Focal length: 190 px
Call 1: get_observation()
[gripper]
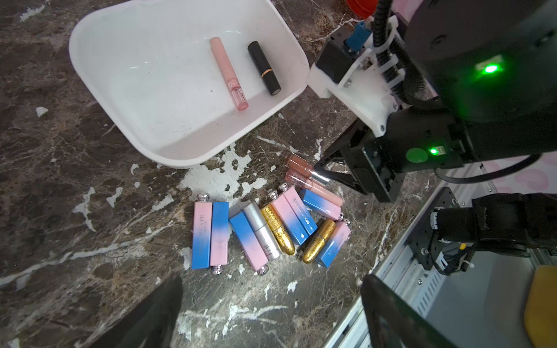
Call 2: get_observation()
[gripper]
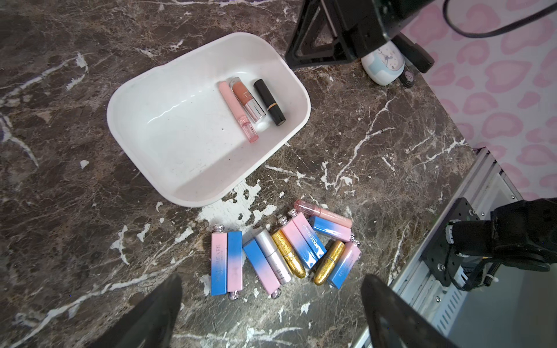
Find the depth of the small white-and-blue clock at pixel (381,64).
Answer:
It's about 431 millimeters away.
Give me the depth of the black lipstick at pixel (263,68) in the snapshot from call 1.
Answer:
302 millimeters from the camera.
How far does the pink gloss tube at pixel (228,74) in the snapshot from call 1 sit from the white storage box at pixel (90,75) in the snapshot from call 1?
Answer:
My estimate is 153 millimeters.
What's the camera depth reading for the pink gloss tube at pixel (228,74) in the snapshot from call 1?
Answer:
About 279 millimeters from the camera.
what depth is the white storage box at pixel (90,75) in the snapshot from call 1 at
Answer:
Roughly 179 millimeters.
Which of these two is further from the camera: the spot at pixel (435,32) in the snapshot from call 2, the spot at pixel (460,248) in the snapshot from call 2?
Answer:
the spot at pixel (435,32) in the snapshot from call 2
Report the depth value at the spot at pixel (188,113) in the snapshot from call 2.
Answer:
299 millimeters, roughly.
